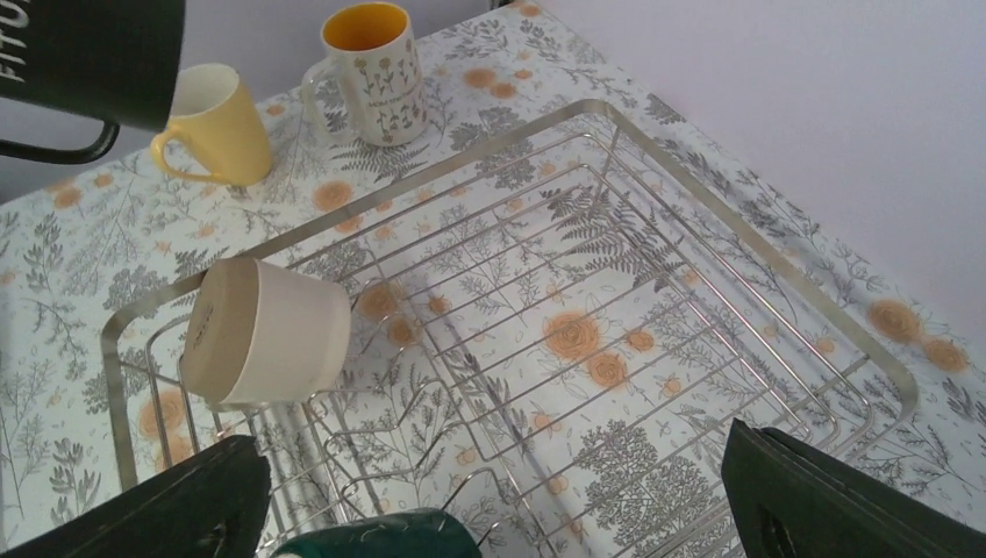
Of the two sideways gaps around the cream cup @ (262, 330), is the gap to the left border the larger one?
(1) yes (2) no

2

Would shoving the cream cup @ (262, 330) rightward bring it closer to the middle of the picture?
(1) no (2) yes

2

